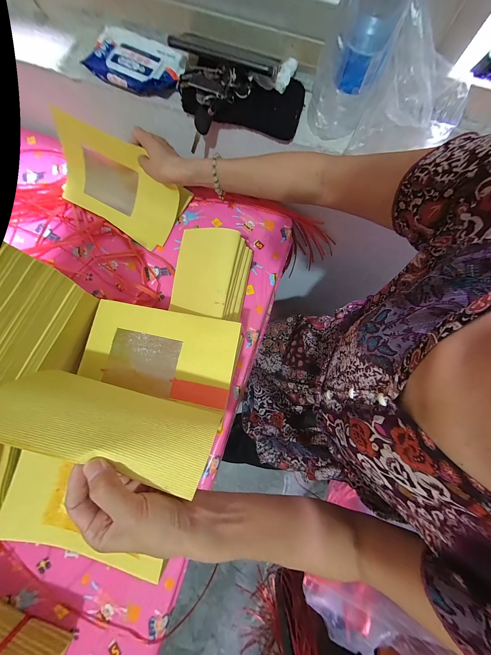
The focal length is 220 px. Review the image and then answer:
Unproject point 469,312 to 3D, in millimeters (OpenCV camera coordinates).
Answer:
(174, -12, 169)

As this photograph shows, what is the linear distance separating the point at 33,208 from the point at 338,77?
0.64 metres

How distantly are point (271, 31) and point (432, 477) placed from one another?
607mm

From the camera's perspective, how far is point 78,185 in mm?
453

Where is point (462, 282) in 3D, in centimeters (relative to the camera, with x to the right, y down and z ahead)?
(18.1, -3.8, 18.2)

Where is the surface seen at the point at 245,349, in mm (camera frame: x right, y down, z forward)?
(0, 45, 439)

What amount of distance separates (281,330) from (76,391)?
1.485ft

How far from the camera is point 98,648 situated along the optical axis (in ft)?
1.12

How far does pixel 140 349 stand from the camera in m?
0.34

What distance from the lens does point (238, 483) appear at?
106.0 centimetres

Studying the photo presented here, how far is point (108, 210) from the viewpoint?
47.1 cm

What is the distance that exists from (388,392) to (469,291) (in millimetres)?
111

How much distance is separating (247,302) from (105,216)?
0.36 metres

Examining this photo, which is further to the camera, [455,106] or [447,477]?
[455,106]

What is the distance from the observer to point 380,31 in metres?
0.26

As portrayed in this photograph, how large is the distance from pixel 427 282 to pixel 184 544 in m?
0.32

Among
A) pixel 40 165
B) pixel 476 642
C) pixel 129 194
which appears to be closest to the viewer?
pixel 476 642

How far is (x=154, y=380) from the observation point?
1.086 feet

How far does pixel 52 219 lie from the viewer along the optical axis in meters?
0.49

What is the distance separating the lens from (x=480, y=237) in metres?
0.18

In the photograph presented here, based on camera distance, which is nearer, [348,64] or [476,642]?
[476,642]

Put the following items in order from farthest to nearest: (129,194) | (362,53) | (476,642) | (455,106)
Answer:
(129,194)
(455,106)
(362,53)
(476,642)

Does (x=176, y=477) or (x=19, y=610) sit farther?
(x=19, y=610)
